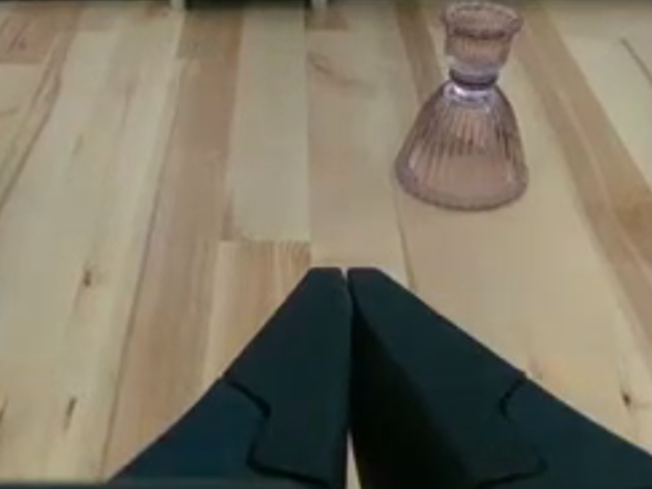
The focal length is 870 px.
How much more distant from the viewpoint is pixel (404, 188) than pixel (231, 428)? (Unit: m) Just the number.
0.402
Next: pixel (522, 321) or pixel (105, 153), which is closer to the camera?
pixel (522, 321)
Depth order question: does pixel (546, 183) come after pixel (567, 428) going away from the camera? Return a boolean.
True
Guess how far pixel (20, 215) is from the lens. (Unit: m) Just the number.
0.443
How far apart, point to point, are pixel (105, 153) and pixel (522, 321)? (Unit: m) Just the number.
0.250
